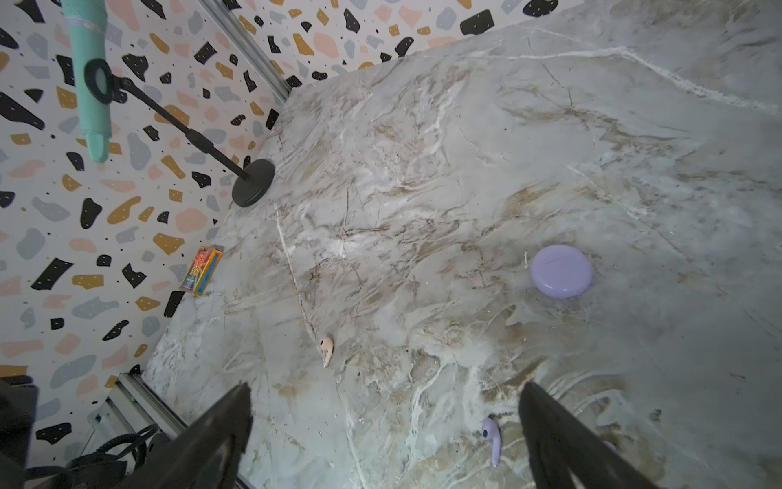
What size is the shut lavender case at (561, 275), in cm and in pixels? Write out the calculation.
Real size ≈ 4.8 cm
Edge pixels: (553, 245), (568, 297)
Size in pixels = √((568 − 553)² + (297 − 245)²) = 54 px
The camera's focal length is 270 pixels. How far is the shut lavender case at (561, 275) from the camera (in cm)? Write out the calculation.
Depth = focal length × real size ÷ size in pixels = 270 × 4.8 ÷ 54 = 24.0 cm
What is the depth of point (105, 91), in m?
0.398
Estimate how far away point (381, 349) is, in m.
0.323
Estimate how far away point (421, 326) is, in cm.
31.2
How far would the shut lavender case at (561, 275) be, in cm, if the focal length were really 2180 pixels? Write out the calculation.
Depth = focal length × real size ÷ size in pixels = 2180 × 4.8 ÷ 54 = 193.8 cm
